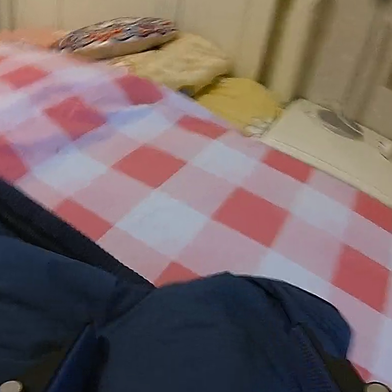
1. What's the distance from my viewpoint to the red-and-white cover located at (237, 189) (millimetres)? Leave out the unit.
304
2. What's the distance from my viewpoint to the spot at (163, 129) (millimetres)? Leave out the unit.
369
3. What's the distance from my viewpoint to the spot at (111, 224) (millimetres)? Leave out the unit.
249
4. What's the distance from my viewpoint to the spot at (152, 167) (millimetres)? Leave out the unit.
312
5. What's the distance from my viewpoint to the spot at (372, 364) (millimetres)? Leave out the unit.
179
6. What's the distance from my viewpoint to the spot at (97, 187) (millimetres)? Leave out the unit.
279
